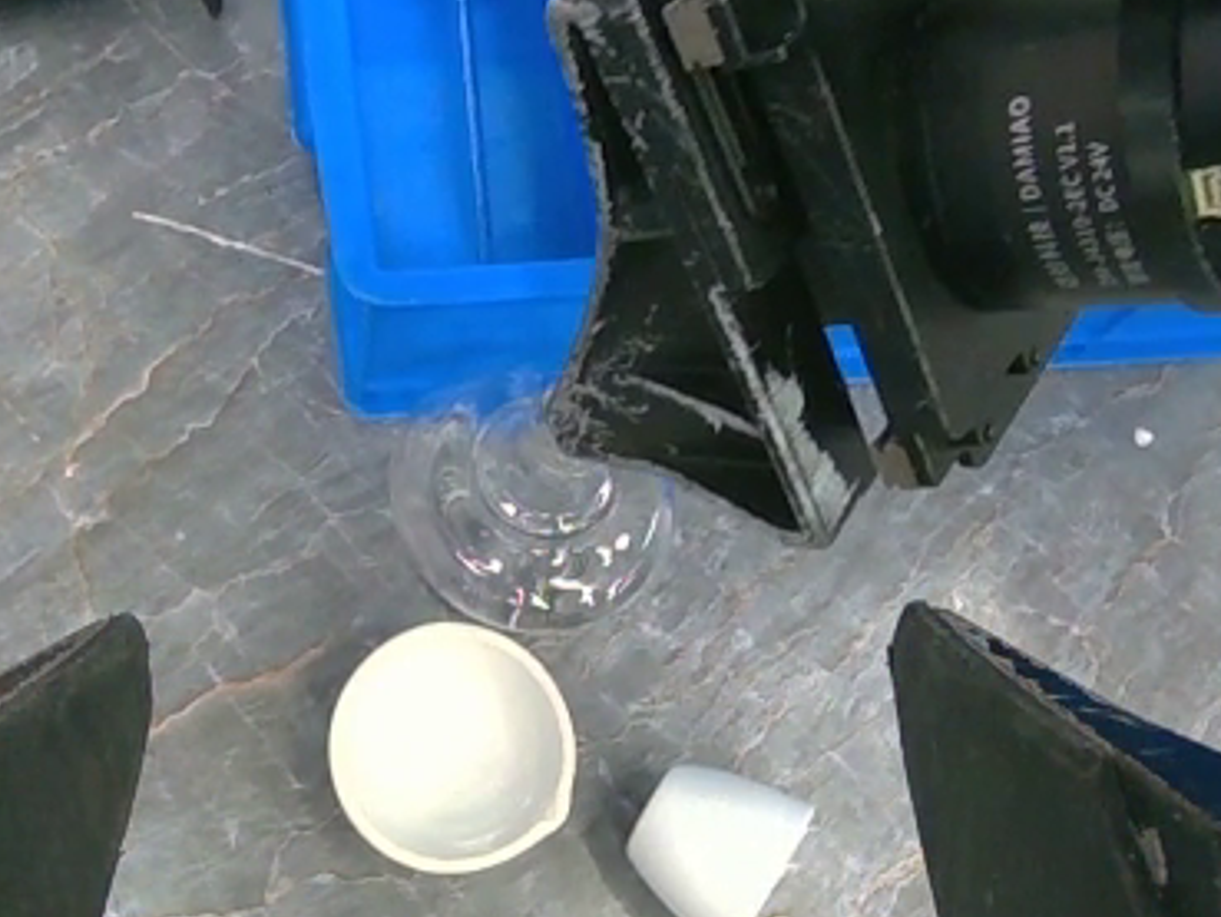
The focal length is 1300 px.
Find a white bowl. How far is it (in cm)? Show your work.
Location: (454, 733)
Edge pixels: (453, 624), (453, 872)
Apparent size = 872 − 624 = 248 px
Actual size ≈ 6.5 cm
Distance from the camera = focal length × actual size / apparent size = 1300 × 6.5 / 248 = 34.1 cm
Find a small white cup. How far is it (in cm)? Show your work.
Location: (709, 842)
Edge pixels: (644, 814), (776, 884)
Apparent size = √((776 − 644)² + (884 − 814)²) = 149 px
Actual size ≈ 3.7 cm
Distance from the camera = focal length × actual size / apparent size = 1300 × 3.7 / 149 = 32.3 cm
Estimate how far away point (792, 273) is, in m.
0.201
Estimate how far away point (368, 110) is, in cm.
42.6
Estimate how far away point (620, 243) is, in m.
0.210
